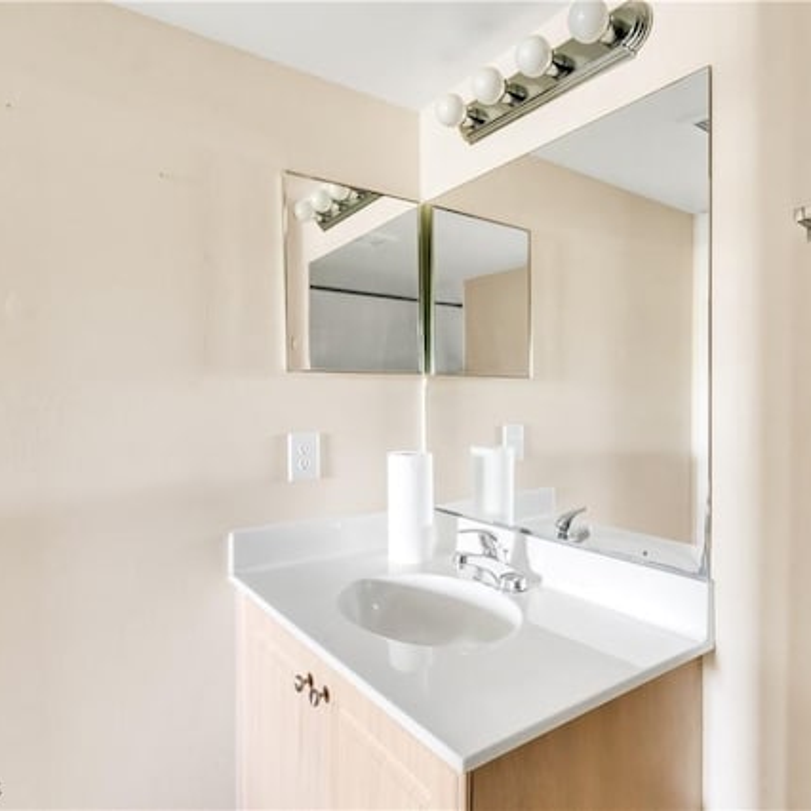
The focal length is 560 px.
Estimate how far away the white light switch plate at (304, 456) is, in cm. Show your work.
Edge pixels: (304, 431), (304, 480)
Actual size: about 13.3 cm
Size in pixels = 480 - 431 = 49 px
Distance = focal length * actual size / size in pixels = 560 * 13.3 / 49 = 152.0 cm
